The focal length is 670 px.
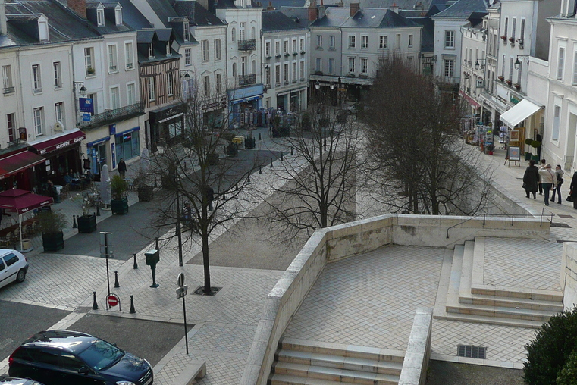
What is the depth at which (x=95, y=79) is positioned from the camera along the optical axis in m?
34.7

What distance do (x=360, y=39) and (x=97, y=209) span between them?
3737 centimetres

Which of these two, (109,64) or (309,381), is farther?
(109,64)

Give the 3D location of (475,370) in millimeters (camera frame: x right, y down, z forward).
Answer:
(2913, 2772, 10551)

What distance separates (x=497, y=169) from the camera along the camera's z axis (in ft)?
93.3

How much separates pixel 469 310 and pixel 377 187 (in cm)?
1886

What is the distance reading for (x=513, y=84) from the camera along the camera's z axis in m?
35.5

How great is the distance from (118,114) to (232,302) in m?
20.2

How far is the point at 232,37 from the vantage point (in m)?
51.0

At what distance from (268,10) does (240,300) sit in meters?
44.0

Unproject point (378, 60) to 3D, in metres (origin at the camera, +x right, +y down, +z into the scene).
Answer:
(7.88, -11.56, 57.97)

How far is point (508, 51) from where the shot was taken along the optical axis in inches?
1434

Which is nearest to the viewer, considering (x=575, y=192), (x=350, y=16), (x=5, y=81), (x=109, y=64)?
(x=575, y=192)

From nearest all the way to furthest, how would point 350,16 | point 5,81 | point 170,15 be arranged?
point 5,81
point 170,15
point 350,16

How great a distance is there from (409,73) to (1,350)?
3363 cm

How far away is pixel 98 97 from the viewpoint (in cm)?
3517

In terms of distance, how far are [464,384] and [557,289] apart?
12.3 ft

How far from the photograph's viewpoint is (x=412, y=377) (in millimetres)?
9147

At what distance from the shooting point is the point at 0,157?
90.0 ft

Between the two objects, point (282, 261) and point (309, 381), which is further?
point (282, 261)

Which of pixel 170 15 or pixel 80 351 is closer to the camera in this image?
pixel 80 351

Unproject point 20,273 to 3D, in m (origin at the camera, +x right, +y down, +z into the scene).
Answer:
(-8.32, 2.50, 20.87)

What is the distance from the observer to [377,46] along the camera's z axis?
193 feet
